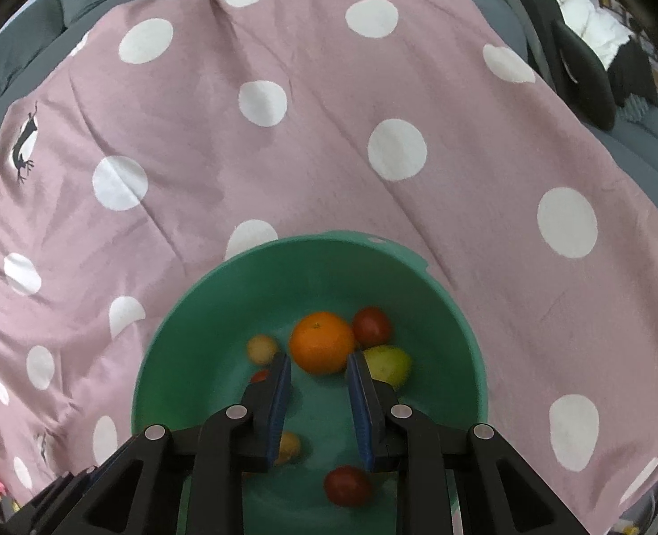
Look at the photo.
How far from point [160, 405] is point [497, 169]?
1. 0.347 meters
2. 0.091 meters
3. 0.177 meters
1

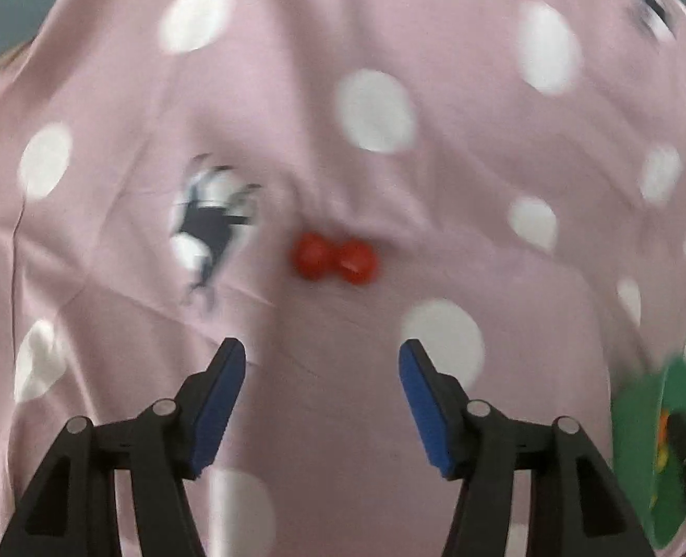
How far from point [472, 448] is point [575, 217]?
1. 0.198 meters
2. 0.315 meters
3. 0.078 meters
4. 0.124 meters
2

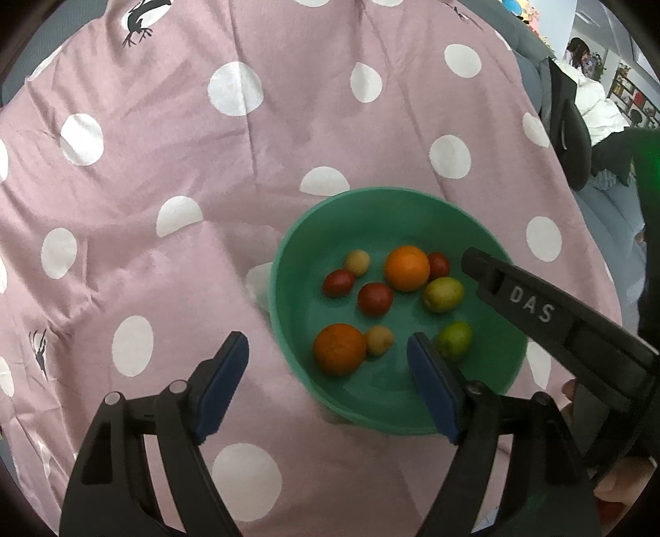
How far from point [337, 173] is point [188, 272]?
1. 0.233 meters
2. 0.423 meters
1

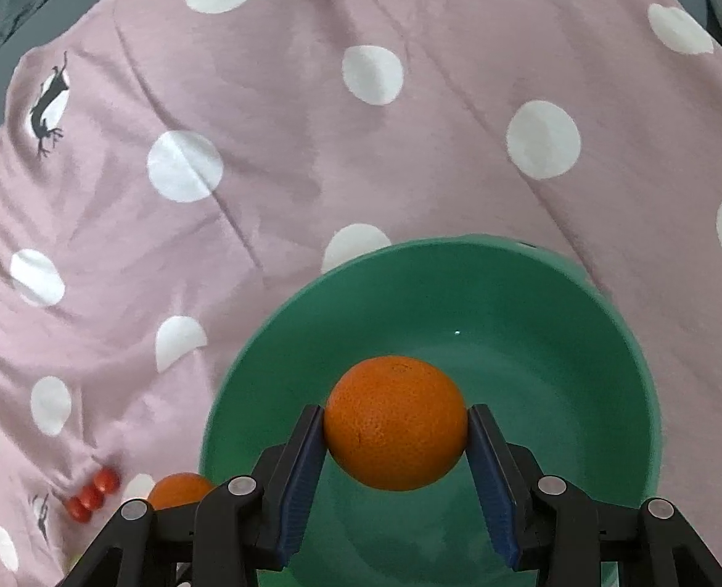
How far from point [296, 406] is point [272, 108]?
1. 0.406 meters
2. 0.249 meters
2

